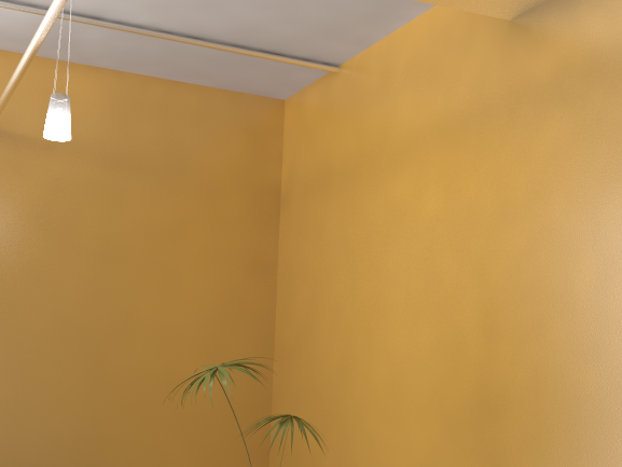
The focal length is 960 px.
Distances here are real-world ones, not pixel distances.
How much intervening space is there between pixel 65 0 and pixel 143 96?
3.41 meters

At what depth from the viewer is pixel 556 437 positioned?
5.22m

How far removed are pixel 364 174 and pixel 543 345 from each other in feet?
8.32

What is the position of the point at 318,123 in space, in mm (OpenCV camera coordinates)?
(63, -957, 8375)

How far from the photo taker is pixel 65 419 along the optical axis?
7789mm

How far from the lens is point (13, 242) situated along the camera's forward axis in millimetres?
7801

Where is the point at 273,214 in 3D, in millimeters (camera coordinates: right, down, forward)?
(-353, -179, 8889)

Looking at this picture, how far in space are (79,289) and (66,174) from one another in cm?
99

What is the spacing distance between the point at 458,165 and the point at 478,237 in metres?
0.56

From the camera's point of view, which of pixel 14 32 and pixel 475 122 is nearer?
pixel 475 122

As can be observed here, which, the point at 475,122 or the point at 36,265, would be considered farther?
the point at 36,265

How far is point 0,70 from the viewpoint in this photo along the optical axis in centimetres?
794

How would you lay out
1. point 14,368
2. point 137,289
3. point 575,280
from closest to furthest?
1. point 575,280
2. point 14,368
3. point 137,289

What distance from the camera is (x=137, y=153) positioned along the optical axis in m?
8.38

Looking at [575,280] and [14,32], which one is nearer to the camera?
[575,280]

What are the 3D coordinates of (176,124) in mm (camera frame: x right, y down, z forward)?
(-1214, -978, 8579)

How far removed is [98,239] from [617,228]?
15.1 ft

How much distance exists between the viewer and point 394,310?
689cm

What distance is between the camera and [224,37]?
7.55 meters

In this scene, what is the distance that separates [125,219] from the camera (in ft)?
27.1

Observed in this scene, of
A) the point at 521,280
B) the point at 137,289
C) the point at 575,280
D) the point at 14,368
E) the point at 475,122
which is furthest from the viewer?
the point at 137,289

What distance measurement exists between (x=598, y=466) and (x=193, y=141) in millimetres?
4922

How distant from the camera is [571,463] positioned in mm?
5093
